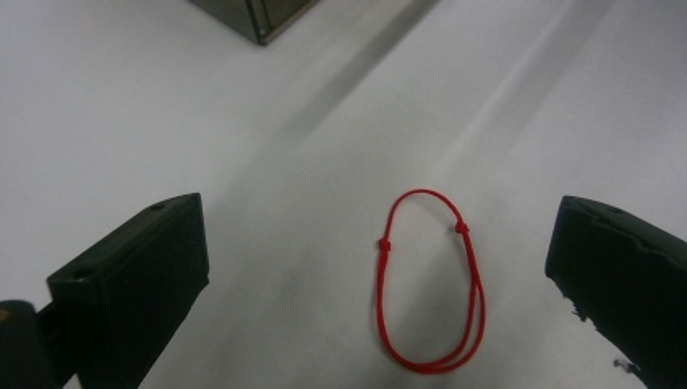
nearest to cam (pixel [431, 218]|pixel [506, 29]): pixel [431, 218]
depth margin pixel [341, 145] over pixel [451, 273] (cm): 2.1
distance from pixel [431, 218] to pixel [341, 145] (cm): 4.6
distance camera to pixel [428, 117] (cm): 14.8
